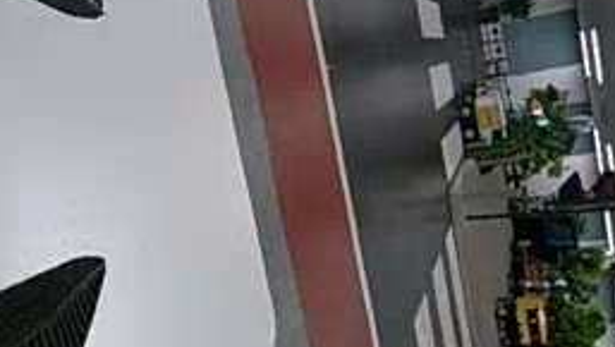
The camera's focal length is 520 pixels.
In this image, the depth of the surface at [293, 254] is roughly 8.0 ft.
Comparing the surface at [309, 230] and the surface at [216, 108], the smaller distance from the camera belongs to the surface at [216, 108].
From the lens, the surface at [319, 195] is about 9.2 ft away.
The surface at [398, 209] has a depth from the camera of 14.1 ft.
